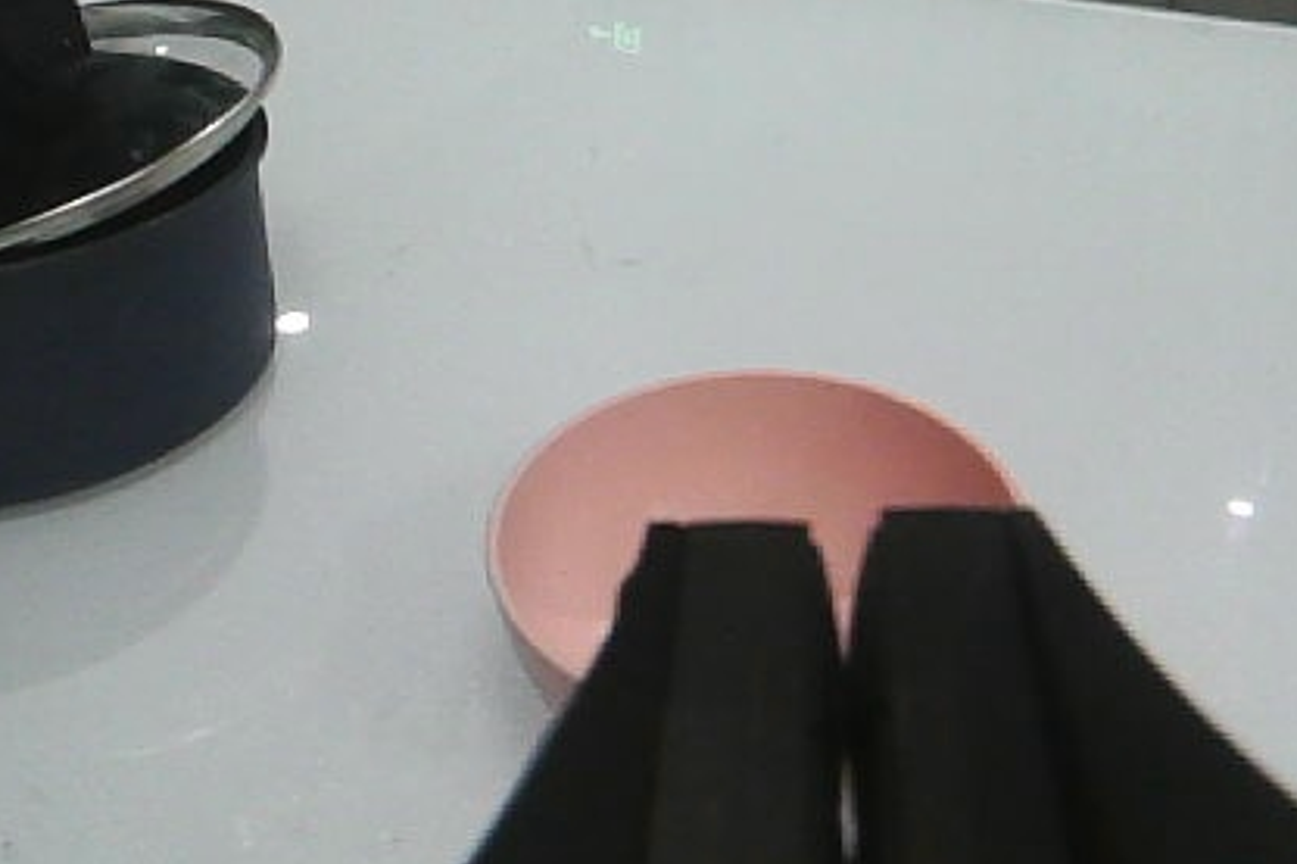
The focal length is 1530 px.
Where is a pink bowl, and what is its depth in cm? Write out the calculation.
Location: (737, 447)
Edges: (492, 571), (983, 452)
Span in pixels = √((983 - 492)² + (571 - 452)²) = 505 px
Real span ≈ 13.7 cm
Depth = focal length · real span / span in pixels = 1530 · 13.7 / 505 = 41.5 cm
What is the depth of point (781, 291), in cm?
60.6
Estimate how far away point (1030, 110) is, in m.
0.776
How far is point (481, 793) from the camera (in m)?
0.379
